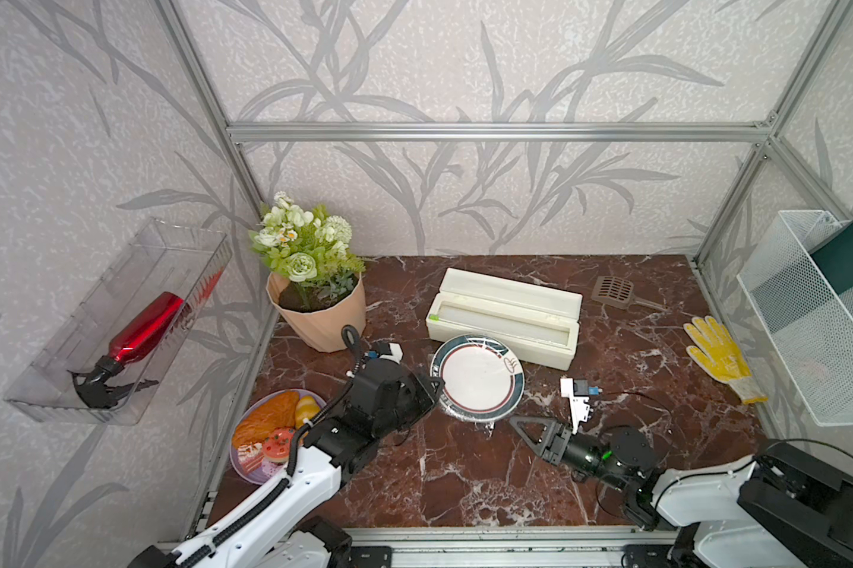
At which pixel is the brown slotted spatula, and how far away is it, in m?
(615, 291), 1.127 m
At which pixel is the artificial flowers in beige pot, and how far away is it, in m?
(315, 282), 0.928 m
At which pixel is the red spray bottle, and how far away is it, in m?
(99, 386), 0.598 m
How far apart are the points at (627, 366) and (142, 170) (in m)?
1.036
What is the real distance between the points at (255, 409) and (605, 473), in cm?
69.6
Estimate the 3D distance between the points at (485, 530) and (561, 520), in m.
0.141
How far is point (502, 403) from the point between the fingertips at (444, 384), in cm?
11.3
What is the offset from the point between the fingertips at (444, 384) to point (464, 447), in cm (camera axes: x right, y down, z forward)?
3.4, 14.7, 8.2
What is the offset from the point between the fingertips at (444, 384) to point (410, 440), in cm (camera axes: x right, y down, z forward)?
-7.6, 13.4, 8.8
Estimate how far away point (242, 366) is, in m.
1.061
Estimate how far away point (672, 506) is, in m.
0.608
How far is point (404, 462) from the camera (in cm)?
87.9
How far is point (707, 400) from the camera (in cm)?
95.8
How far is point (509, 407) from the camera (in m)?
0.801
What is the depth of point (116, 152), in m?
0.698
